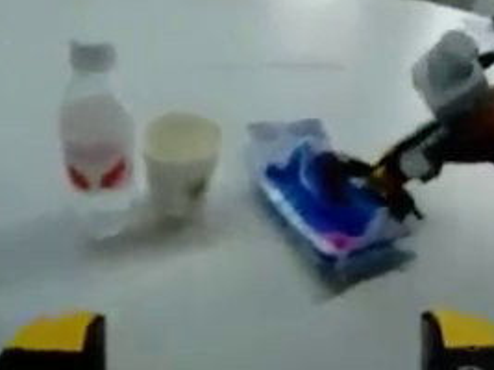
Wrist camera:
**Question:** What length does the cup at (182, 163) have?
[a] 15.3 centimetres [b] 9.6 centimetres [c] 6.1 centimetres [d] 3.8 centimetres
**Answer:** b

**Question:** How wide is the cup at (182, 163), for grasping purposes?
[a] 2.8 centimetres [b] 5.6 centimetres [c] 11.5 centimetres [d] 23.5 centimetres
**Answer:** b

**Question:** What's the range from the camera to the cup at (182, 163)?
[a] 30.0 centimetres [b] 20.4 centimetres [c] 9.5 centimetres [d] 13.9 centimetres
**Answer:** a

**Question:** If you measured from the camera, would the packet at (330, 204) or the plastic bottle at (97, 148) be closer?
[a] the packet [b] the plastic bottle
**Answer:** b

